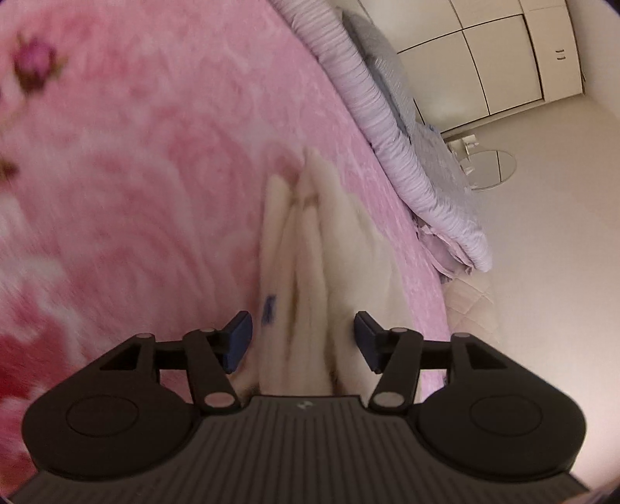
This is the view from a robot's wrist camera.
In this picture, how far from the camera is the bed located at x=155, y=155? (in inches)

6

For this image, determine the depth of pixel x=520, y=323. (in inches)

43

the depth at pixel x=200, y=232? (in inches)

6

